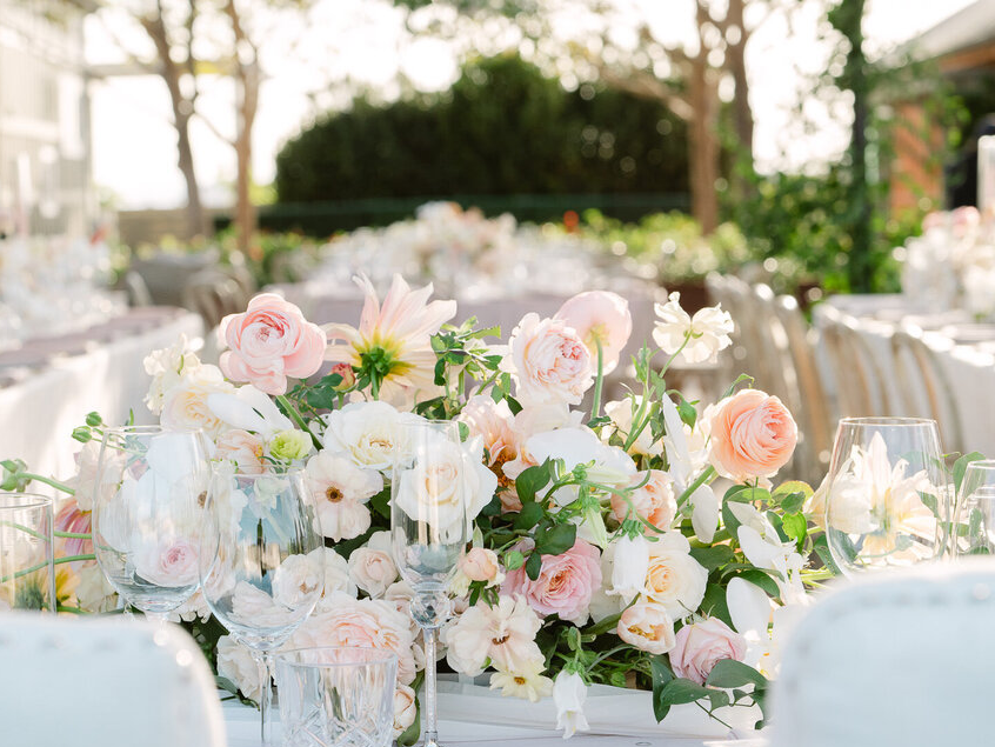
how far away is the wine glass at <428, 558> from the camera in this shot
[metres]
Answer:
1.784 metres
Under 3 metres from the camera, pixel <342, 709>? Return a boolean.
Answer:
true
